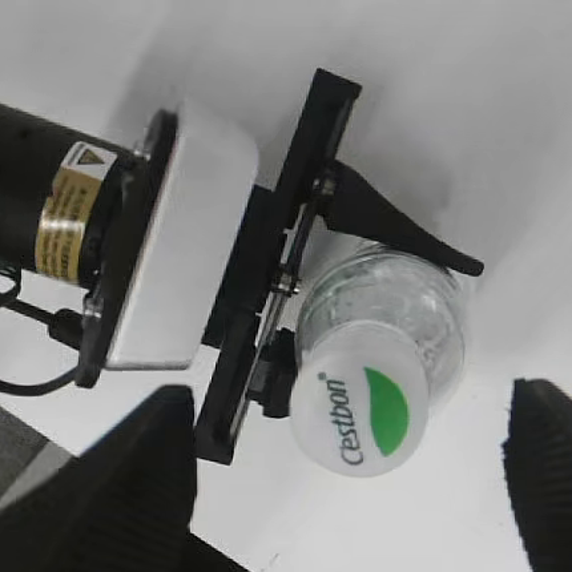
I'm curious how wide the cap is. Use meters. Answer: approximately 0.031 m
